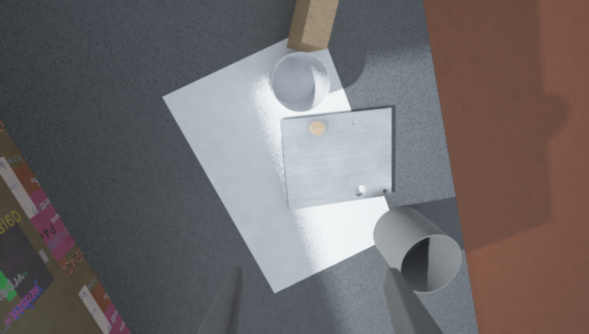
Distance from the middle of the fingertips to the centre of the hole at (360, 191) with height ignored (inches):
7.8
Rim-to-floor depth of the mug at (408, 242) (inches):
3.7
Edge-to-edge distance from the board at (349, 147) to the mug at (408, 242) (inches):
1.1
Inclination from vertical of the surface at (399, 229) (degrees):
0
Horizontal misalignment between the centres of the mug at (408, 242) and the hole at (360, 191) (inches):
4.4
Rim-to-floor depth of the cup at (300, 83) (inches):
2.8
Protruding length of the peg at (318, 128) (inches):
0.4
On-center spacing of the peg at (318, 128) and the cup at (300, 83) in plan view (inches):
2.9
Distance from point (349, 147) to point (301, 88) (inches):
4.4
